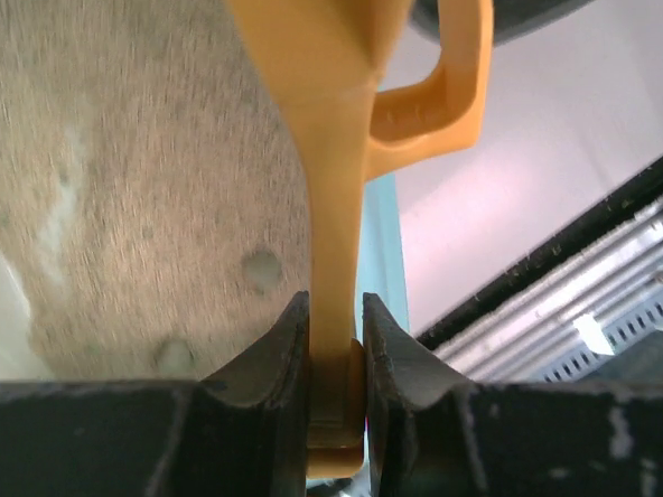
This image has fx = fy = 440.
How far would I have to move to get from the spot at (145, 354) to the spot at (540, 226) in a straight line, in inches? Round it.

15 inches

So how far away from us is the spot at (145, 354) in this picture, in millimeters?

395 millimeters

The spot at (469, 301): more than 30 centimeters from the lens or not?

yes

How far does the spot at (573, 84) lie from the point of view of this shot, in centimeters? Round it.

36 centimeters

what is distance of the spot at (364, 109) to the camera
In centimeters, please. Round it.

7 centimeters

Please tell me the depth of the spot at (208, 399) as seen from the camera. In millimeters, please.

40 millimeters

